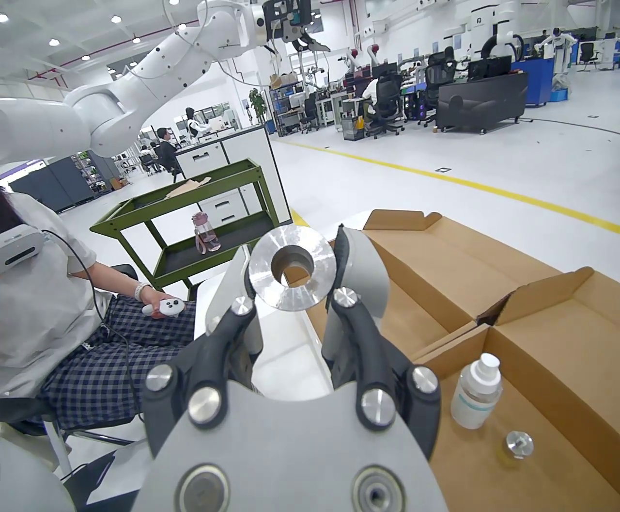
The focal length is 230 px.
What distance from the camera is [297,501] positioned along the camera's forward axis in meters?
0.042

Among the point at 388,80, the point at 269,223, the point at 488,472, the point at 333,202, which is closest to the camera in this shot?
the point at 488,472

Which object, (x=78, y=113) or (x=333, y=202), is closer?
(x=78, y=113)

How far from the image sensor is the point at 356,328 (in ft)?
0.257

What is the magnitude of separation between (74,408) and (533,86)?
5784 mm

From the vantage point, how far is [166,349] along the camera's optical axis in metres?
0.616

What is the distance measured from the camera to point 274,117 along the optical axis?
6130 millimetres

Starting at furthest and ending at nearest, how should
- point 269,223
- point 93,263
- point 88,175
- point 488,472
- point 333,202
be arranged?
1. point 88,175
2. point 333,202
3. point 269,223
4. point 93,263
5. point 488,472

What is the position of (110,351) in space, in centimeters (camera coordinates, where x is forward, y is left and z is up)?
(58.2, 49.4, -27.3)

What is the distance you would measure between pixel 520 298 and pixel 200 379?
392 millimetres

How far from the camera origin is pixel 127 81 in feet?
1.418

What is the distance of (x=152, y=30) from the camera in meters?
5.113

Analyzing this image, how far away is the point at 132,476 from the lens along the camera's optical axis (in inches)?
19.93

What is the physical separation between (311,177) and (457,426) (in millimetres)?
3212

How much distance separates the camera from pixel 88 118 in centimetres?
40.5

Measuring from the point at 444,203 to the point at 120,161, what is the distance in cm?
674.4

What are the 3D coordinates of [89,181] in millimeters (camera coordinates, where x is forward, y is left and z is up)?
(4738, 4470, 1382)

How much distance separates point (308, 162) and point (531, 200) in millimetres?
3053

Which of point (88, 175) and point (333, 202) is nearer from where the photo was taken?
point (333, 202)

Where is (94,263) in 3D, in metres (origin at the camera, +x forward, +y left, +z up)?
(0.653, 0.596, -0.049)

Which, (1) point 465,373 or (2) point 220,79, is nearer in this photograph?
(1) point 465,373

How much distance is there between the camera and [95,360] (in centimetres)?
55.3

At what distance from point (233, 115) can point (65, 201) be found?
4.241m
